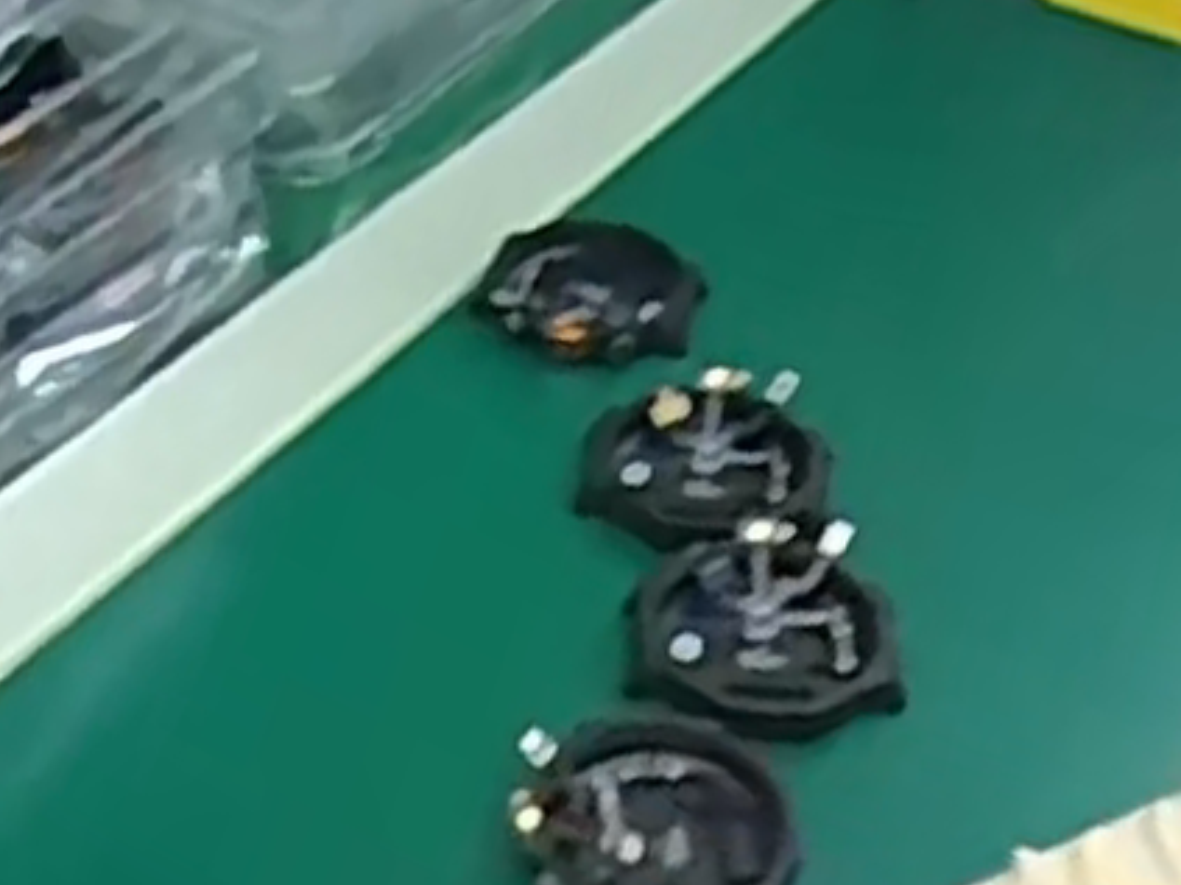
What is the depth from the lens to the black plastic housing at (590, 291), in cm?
49.4
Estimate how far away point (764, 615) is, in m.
0.399
